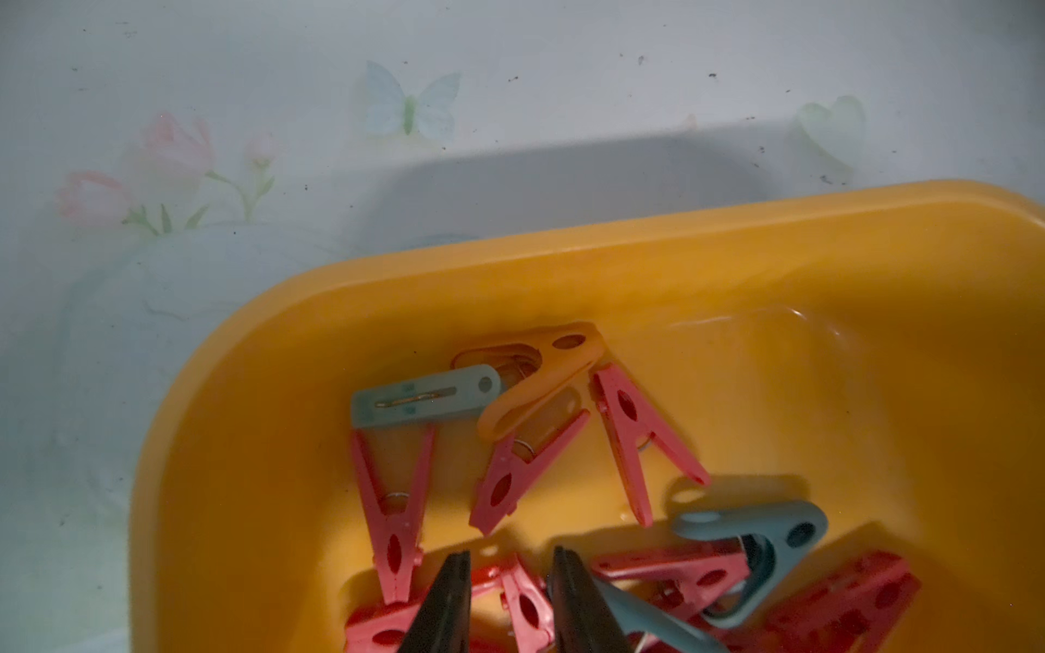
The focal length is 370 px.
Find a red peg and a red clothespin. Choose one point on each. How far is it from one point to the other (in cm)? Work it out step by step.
Red peg: at (393, 529), depth: about 12.8 cm
Red clothespin: at (509, 477), depth: about 13.6 cm
Offset across the image: about 4.3 cm
Depth offset = 13.6 - 12.8 = 0.8 cm
Distance = sqrt(offset across the image^2 + depth offset^2) = sqrt(4.3^2 + 0.8^2) = 4.4 cm
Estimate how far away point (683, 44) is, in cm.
16.9
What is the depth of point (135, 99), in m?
0.147
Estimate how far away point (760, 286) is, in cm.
13.1
